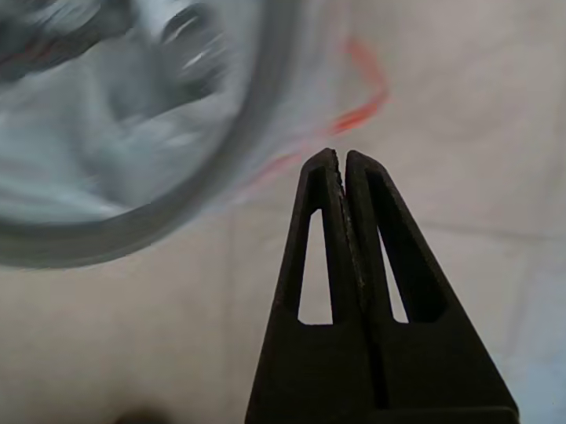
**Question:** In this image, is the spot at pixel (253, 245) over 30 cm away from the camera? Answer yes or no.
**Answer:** Yes

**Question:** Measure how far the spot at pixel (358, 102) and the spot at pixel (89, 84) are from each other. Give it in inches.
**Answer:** 9.8 in or so.

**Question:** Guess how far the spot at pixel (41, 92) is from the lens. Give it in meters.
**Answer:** 0.254 m from the camera.

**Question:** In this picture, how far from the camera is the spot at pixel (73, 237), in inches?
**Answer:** I'd say 9.4 in.

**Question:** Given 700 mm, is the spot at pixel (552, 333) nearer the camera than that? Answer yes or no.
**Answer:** Yes

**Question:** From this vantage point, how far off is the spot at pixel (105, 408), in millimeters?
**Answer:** Looks like 644 mm.

